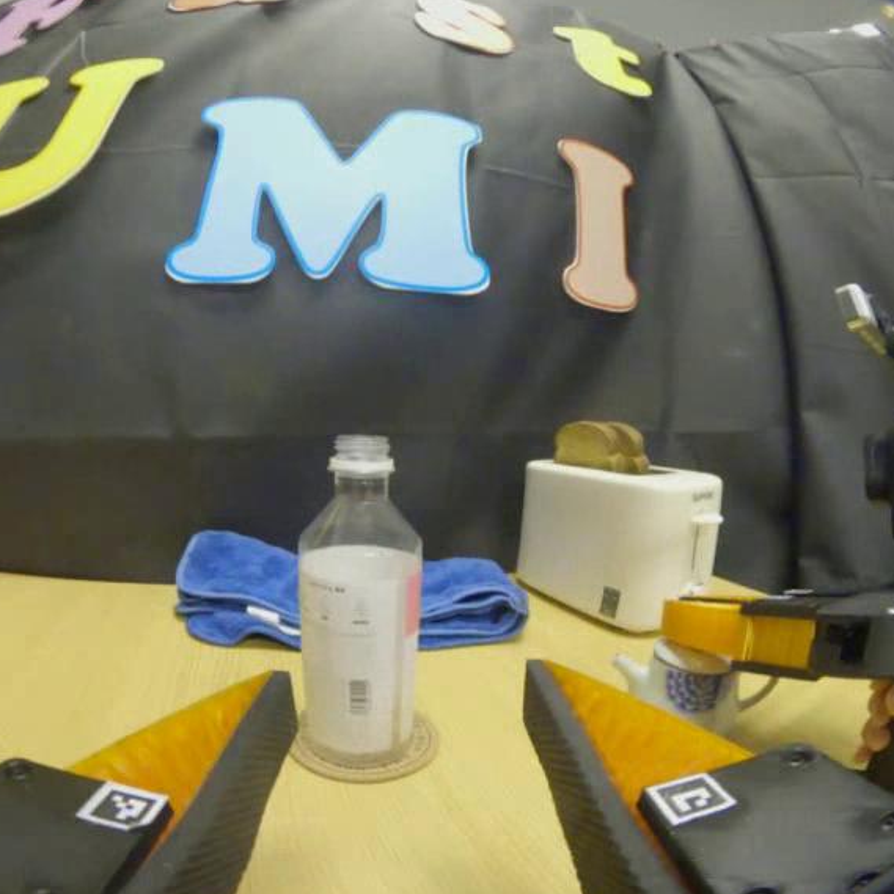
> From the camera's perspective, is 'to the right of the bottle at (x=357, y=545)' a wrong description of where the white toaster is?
no
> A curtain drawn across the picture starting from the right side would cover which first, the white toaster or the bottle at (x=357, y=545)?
the white toaster
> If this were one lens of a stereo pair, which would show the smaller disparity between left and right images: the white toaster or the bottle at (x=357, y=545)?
the white toaster
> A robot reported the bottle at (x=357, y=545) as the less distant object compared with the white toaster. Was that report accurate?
yes
